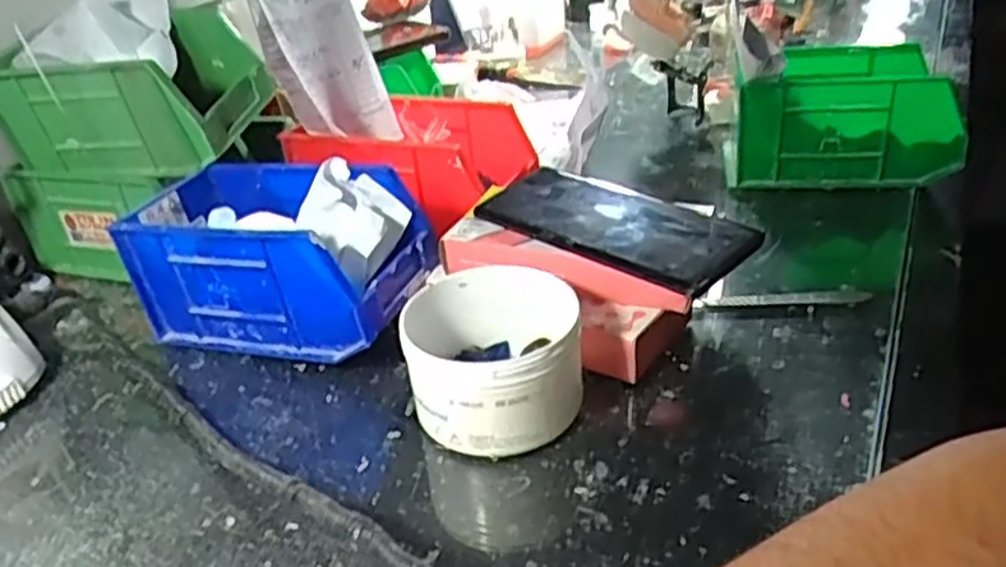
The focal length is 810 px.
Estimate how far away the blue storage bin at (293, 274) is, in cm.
52.0
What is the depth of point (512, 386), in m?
0.400
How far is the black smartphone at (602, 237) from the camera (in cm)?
48.0
